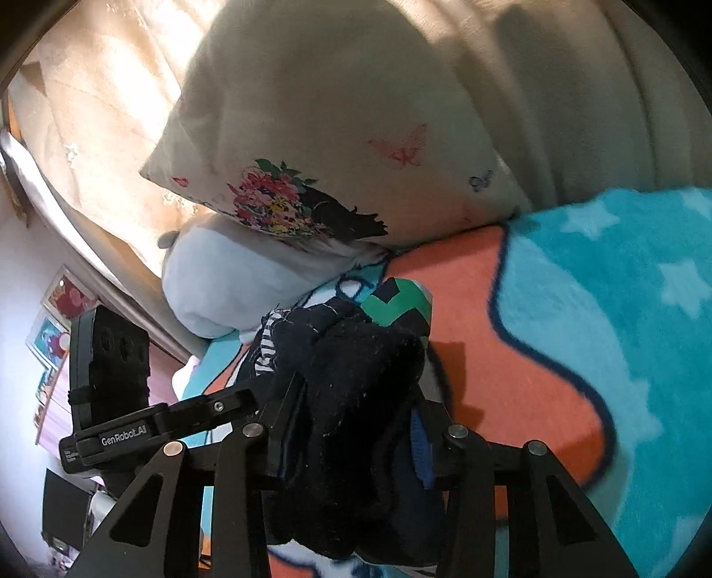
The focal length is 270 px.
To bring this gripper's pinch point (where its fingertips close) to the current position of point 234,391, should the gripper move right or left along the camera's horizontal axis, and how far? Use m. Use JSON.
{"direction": "left", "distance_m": 0.066}

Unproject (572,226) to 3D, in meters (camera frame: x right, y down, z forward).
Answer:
(0.184, -0.067, 0.167)

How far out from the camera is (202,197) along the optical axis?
0.256m

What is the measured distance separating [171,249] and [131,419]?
39.9cm

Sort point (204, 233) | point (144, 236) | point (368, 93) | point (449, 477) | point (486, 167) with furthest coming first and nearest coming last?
point (144, 236)
point (204, 233)
point (486, 167)
point (368, 93)
point (449, 477)

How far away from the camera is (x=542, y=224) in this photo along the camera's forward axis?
0.626ft

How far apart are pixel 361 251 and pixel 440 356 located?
0.573 ft

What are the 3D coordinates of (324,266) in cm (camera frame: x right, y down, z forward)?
(-3.5, -5.0, 33.8)

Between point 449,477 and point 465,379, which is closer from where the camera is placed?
point 449,477

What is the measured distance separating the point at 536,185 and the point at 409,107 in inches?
6.03

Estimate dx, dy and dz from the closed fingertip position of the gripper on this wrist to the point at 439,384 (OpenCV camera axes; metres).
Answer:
(0.060, 0.019, 0.050)

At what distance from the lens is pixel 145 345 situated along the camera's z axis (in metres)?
0.183

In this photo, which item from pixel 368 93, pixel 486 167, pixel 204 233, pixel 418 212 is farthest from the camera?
pixel 204 233

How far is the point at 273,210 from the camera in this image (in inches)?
9.66

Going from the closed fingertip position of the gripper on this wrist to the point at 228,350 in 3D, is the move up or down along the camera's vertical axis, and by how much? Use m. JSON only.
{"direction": "down", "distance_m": 0.043}

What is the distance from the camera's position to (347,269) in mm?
340

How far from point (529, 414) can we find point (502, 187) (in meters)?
0.188

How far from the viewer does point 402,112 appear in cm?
14.3

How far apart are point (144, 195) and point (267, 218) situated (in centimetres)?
31.7

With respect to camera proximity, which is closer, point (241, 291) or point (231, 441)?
point (231, 441)

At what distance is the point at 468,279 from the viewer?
21.5 centimetres

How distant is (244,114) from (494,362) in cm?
24.5

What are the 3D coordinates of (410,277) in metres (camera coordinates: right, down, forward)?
(0.057, -0.028, 0.263)

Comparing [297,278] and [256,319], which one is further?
[256,319]

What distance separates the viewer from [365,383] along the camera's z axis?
0.290 ft

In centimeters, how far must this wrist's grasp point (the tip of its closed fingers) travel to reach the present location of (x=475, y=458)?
7.5

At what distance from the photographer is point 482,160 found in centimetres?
17.8
